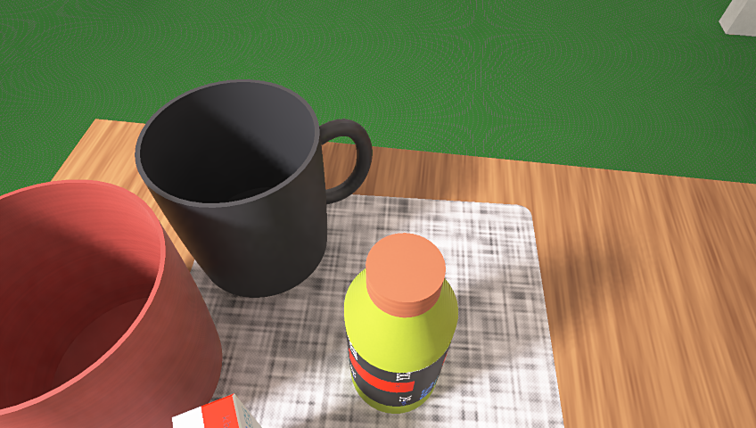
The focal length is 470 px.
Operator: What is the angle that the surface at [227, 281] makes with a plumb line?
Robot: 4°.
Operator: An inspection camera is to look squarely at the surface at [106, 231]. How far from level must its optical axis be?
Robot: 1°.
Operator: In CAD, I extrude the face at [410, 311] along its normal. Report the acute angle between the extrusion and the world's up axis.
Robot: 89°.
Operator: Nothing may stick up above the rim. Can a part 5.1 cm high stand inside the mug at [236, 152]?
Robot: Yes.
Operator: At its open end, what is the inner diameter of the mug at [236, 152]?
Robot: 8.8 cm.
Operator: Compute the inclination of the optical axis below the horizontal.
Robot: 53°.
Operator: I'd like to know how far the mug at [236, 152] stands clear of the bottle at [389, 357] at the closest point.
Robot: 5.1 cm.
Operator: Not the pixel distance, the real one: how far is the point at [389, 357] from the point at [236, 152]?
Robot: 18.2 cm.
